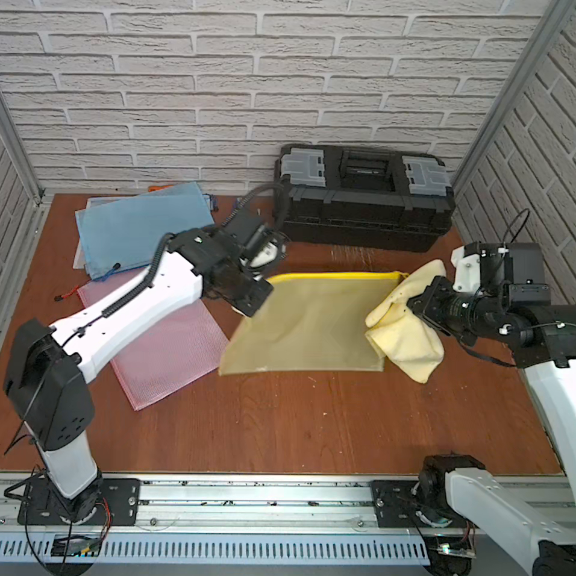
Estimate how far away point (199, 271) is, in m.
0.537
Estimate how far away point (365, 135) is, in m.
1.128
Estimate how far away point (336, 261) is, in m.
1.085
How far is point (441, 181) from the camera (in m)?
1.042
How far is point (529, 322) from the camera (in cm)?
46.7
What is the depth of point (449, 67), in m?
0.984
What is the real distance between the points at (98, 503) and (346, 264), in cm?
72.5
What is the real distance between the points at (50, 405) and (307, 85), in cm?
86.4
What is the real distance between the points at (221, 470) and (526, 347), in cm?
55.2
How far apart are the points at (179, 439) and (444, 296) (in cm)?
53.8
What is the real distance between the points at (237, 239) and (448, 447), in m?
0.603
